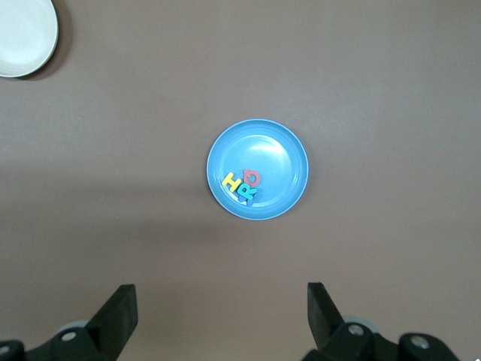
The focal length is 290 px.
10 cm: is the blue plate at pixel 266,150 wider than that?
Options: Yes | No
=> Yes
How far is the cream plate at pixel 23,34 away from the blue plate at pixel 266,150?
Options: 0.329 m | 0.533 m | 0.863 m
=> 0.533 m
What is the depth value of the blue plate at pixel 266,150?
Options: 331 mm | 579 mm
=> 579 mm
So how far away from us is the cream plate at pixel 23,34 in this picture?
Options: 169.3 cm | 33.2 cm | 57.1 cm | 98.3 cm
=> 57.1 cm
